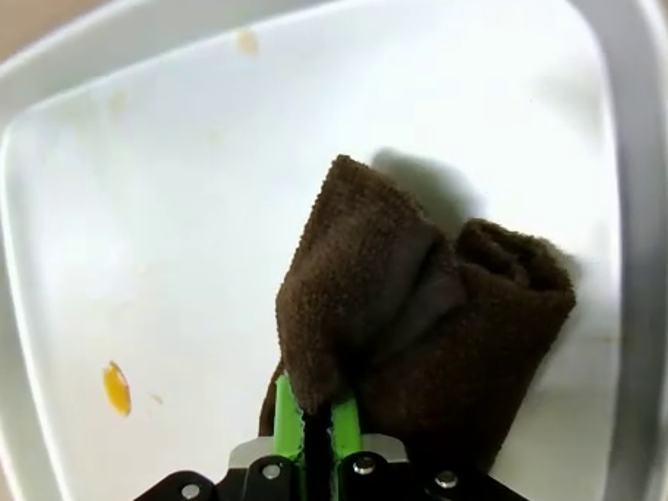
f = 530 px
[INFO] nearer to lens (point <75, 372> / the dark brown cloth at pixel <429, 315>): the dark brown cloth at pixel <429, 315>
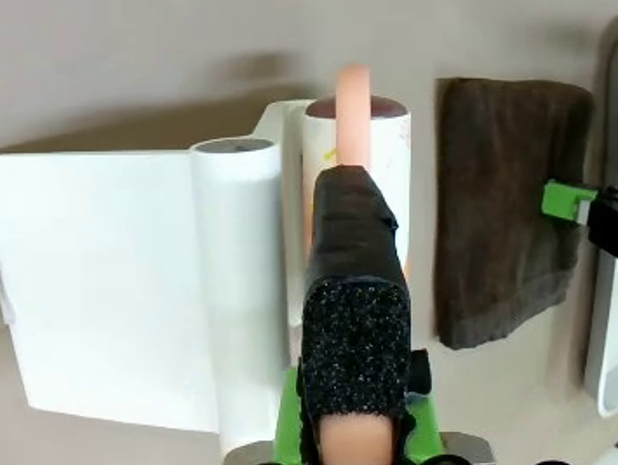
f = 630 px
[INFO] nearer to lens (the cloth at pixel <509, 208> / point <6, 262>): point <6, 262>
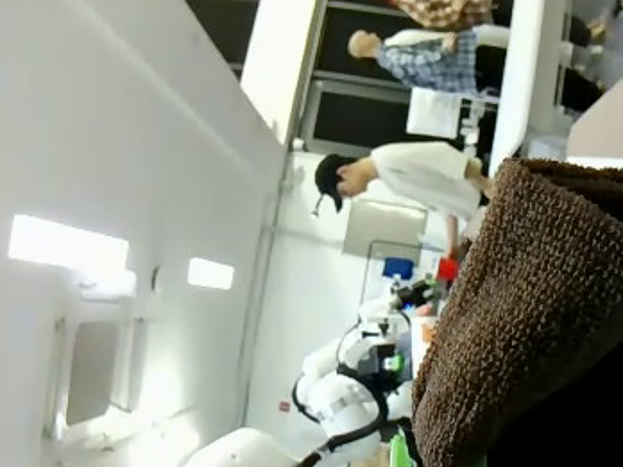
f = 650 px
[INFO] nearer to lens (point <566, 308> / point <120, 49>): point <566, 308>
